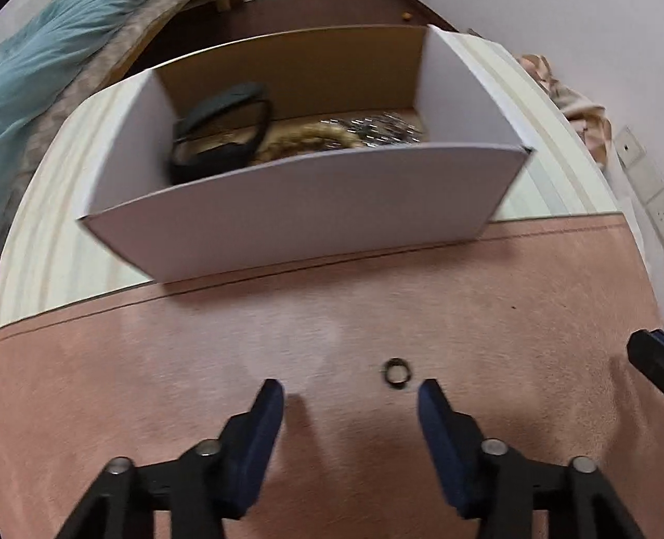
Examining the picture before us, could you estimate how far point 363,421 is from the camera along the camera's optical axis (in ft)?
0.416

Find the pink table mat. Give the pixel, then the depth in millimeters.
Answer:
(295, 354), 141 millimeters

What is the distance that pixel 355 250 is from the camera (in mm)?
158

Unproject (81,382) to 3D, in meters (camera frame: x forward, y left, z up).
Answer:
(0.138, 0.152, -0.062)

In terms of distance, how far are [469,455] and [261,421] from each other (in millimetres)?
62

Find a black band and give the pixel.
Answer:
[222, 131]

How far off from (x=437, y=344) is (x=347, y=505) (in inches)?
3.35

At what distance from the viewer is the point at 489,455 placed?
0.212ft

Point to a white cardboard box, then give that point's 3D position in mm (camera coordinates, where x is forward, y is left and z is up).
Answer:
(306, 220), at (129, 10, 20)

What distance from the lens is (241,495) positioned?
60mm

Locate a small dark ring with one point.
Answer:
(397,373)

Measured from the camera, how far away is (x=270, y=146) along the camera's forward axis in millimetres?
187

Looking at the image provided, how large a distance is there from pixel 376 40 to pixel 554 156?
15.7 centimetres

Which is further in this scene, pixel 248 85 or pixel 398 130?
pixel 398 130

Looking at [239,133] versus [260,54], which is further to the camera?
[239,133]

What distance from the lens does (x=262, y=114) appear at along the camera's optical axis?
6.09 inches

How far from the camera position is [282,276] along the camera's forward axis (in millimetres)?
159

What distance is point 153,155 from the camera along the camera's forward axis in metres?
0.154

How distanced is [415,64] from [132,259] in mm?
202

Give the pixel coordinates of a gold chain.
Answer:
(306, 139)

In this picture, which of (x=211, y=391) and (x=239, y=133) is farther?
(x=239, y=133)

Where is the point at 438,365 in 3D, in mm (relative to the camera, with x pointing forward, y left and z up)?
(135, -48, -43)
